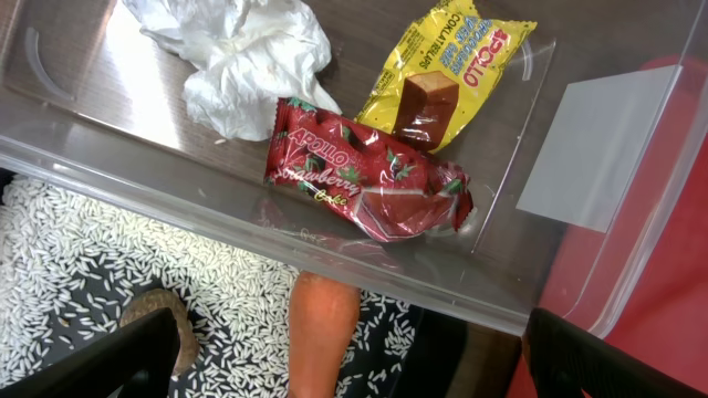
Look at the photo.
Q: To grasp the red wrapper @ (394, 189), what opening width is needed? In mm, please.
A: 49
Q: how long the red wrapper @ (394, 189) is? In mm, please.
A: 107
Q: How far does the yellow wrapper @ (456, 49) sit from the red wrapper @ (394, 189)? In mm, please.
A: 80
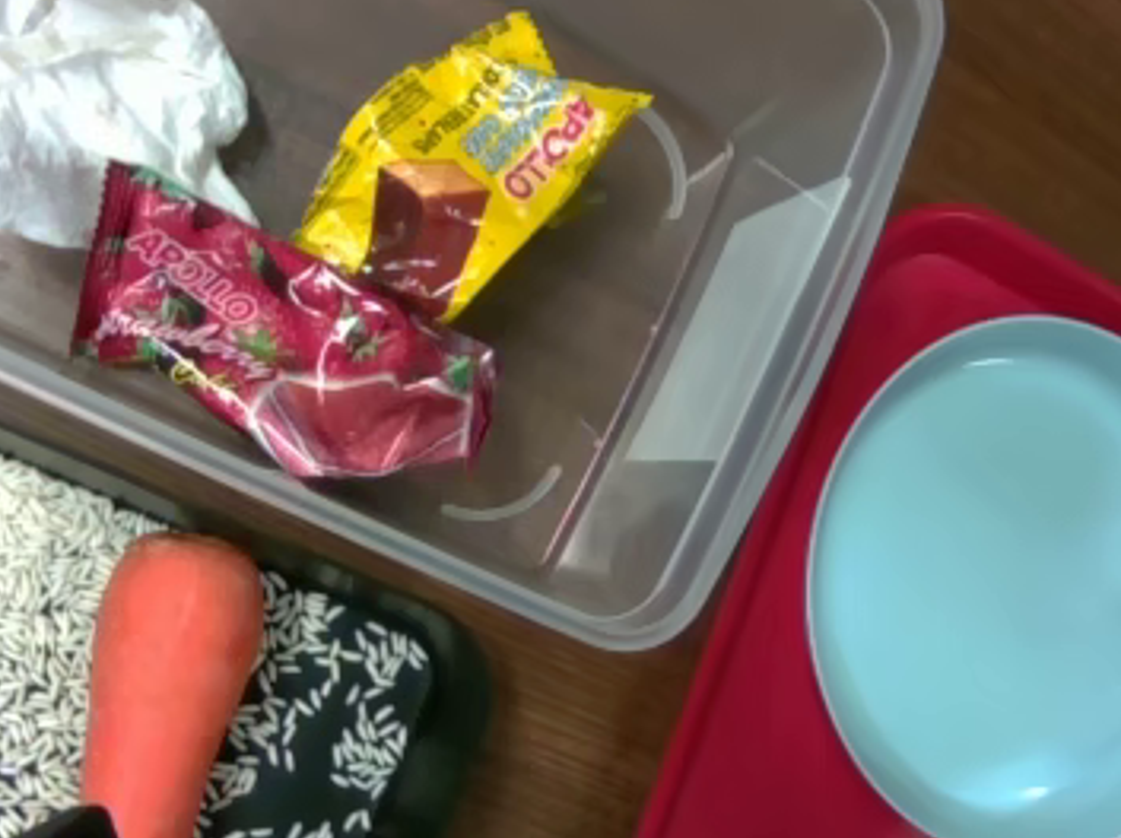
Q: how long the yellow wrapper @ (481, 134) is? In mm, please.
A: 82
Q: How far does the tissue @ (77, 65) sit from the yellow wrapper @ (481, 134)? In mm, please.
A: 98
